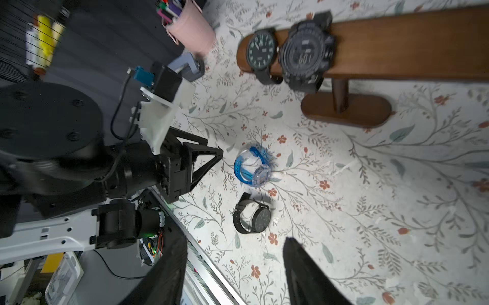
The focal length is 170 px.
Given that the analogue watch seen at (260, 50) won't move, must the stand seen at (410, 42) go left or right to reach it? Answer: left
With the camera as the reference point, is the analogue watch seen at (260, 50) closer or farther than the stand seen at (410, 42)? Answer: farther
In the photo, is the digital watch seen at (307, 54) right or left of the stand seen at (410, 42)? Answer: left
